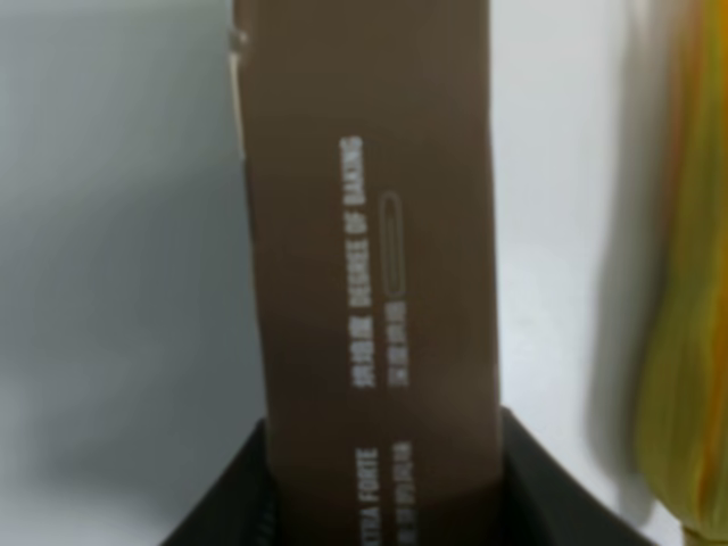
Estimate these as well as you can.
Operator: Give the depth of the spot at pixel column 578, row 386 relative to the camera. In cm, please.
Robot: 22.8 cm
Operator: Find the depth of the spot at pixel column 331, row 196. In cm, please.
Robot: 8.3 cm
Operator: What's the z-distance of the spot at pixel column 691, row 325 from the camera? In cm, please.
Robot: 21.4 cm
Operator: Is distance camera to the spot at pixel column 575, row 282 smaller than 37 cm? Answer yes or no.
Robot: yes
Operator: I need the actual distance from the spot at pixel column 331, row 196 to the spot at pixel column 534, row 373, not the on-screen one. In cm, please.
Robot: 15.6 cm
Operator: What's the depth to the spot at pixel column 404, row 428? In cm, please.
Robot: 8.8 cm
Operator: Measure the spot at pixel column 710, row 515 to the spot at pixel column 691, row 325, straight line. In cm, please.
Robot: 5.8 cm
